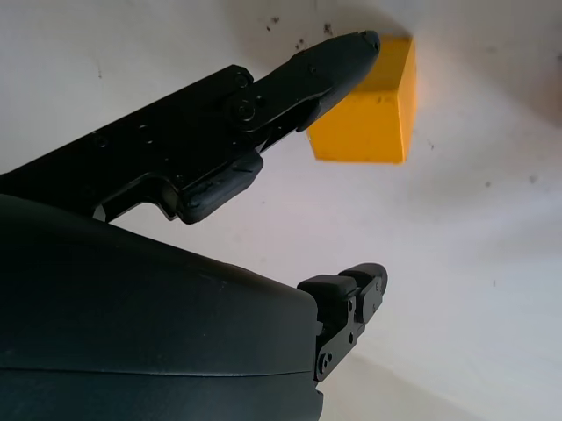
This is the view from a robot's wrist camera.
1. How much more remote from the camera is pixel column 486, row 288 than pixel column 208, row 66?
Approximately 8.9 cm
2. depth check: pixel column 510, row 69 vs pixel column 39, row 30, which is farther
Pixel column 39, row 30
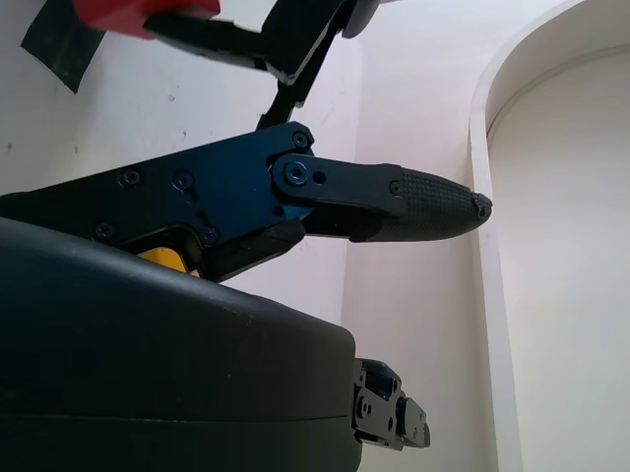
3. How much more remote from the camera is pixel column 557, row 250 than pixel column 25, row 127?
Approximately 71.9 cm
4. depth check: pixel column 67, row 163 vs pixel column 197, row 101, which is farther
Pixel column 197, row 101
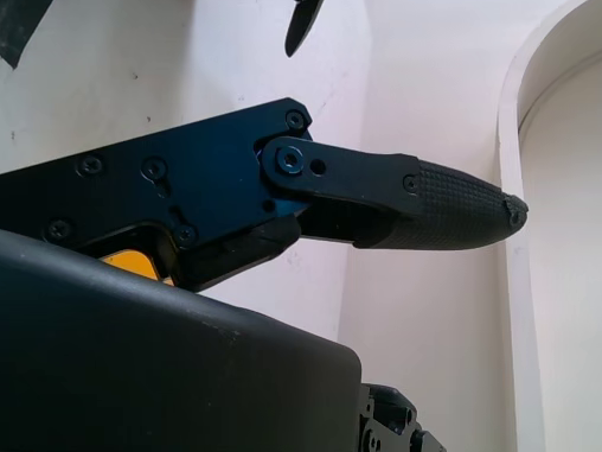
5. How much more remote from the camera is pixel column 543, row 356 than pixel column 524, row 333?
Approximately 16.4 cm
6. depth check: pixel column 568, row 449 vs pixel column 568, row 163, which is farther
Pixel column 568, row 163
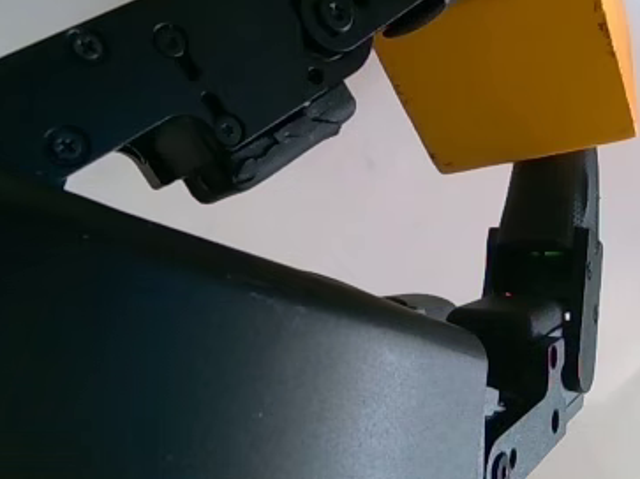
7. How much more remote from the camera is pixel column 348, row 132 than pixel column 270, row 32?
Approximately 26.5 cm
8. depth check: pixel column 194, row 16 vs pixel column 360, row 115, which is farther
Pixel column 360, row 115
